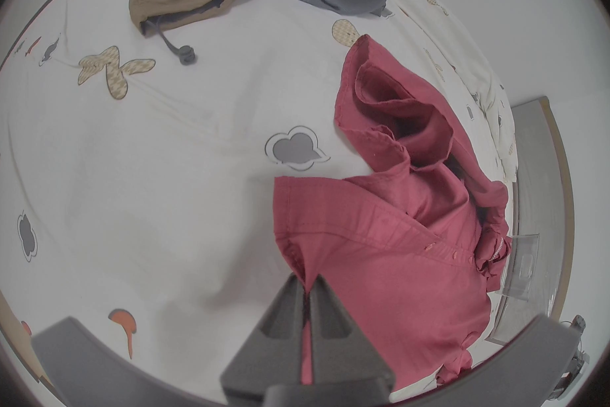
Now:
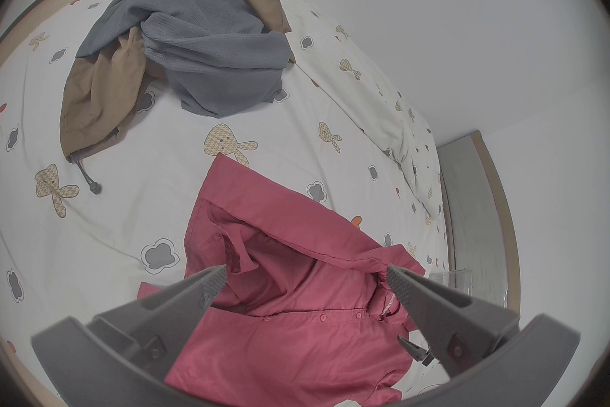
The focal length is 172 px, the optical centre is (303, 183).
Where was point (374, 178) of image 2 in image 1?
[471, 118]
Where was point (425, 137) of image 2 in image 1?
[500, 93]
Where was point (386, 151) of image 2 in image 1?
[474, 95]
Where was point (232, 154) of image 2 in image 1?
hidden
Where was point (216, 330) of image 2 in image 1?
[374, 267]
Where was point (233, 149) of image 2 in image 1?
hidden
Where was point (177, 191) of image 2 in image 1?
[314, 71]
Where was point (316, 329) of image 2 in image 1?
[447, 269]
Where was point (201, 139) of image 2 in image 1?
[328, 27]
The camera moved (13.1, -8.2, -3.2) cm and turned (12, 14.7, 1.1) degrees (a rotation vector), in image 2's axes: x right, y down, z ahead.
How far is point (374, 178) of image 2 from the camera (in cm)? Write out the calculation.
Match in image 1: (471, 118)
Lens distortion: too large to triangulate
Estimated depth ~ 47.3 cm
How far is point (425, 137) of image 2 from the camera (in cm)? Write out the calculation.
Match in image 1: (500, 93)
Lens distortion: too large to triangulate
Estimated depth ~ 85.3 cm
